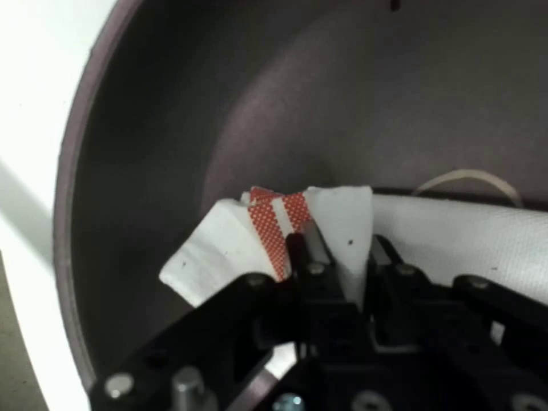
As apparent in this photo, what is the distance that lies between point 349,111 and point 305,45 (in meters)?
0.034

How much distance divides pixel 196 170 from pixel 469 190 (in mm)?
122

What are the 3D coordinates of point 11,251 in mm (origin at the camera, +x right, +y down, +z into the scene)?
(-123, 22, 191)

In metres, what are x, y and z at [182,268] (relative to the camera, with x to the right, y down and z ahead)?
(-0.039, 0.027, 0.176)

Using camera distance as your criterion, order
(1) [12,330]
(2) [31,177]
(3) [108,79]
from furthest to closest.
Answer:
(1) [12,330] → (2) [31,177] → (3) [108,79]

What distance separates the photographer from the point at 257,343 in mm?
120

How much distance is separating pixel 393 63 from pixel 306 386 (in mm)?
142

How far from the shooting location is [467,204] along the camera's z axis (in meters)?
0.174

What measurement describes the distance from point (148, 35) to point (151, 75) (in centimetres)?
1.6

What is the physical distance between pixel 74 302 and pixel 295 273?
3.33 inches

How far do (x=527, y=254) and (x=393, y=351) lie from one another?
0.326 feet

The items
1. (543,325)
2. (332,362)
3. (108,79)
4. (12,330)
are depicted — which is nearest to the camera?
(332,362)

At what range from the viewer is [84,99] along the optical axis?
13.9cm

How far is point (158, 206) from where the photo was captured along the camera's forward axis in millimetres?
182

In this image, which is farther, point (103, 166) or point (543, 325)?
point (103, 166)

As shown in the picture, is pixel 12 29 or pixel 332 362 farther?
pixel 12 29

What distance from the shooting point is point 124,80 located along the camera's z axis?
0.477 feet

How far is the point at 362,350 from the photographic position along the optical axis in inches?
3.48

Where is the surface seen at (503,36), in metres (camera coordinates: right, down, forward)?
(0.093, -0.069, 0.175)

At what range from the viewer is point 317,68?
18.1 centimetres

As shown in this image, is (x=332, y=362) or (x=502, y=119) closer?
(x=332, y=362)

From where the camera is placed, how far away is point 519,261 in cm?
16.8

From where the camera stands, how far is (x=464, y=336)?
0.312ft
